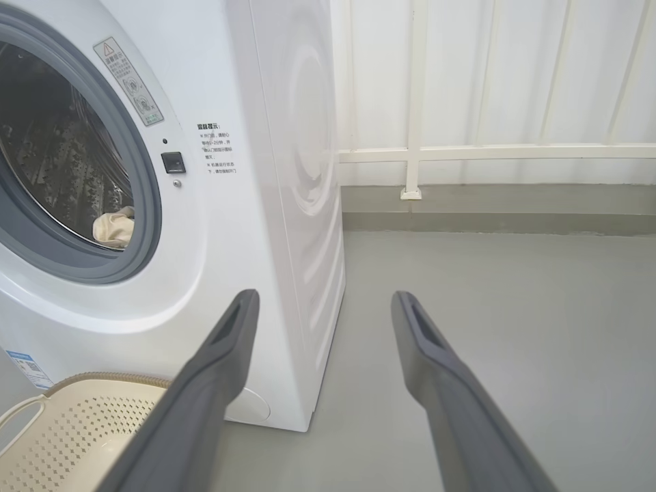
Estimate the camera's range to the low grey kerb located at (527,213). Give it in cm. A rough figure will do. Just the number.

110

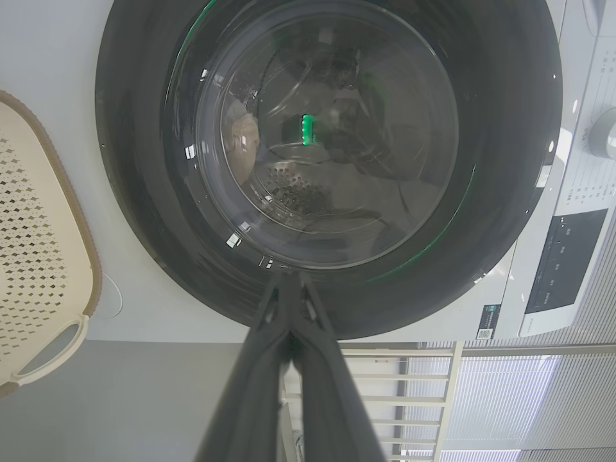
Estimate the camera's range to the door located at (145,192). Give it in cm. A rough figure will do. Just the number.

36

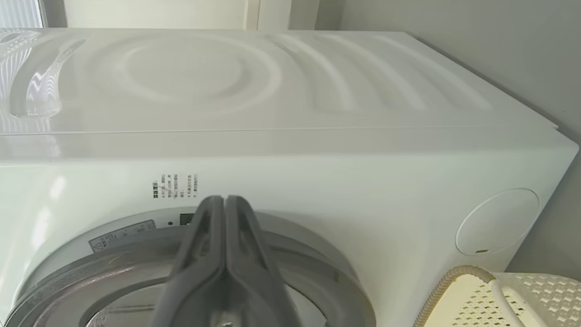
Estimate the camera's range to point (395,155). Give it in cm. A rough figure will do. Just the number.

45

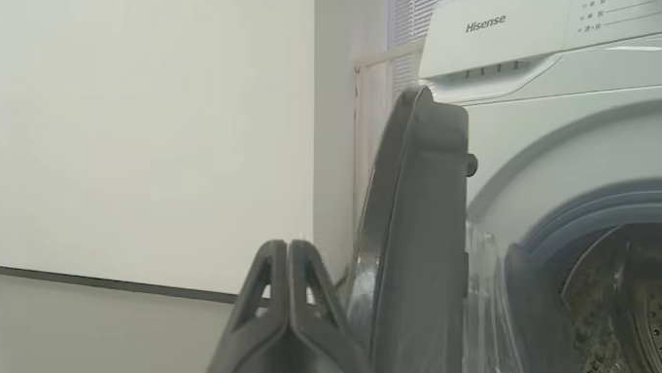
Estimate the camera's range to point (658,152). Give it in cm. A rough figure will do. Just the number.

40

